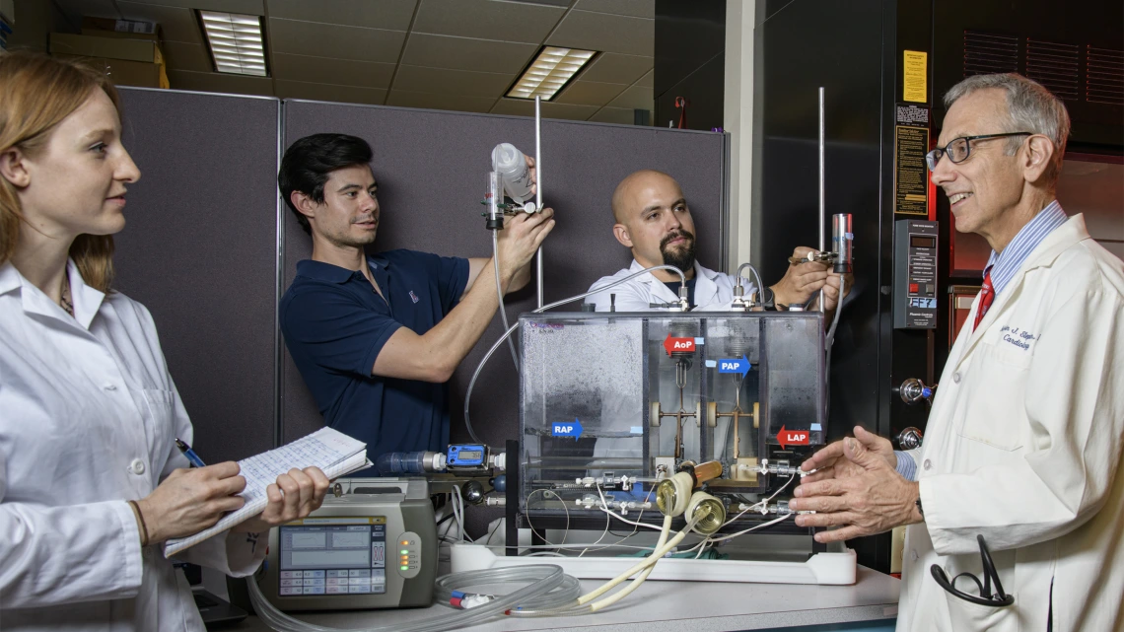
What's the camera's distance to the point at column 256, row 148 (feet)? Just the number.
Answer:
7.5
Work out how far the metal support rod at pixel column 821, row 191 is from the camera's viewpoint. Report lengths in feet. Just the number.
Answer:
6.6
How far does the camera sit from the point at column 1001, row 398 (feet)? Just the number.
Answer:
5.1
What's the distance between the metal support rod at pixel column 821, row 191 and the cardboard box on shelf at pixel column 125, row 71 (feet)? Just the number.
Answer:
9.9
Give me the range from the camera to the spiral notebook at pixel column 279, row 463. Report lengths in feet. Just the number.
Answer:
5.2
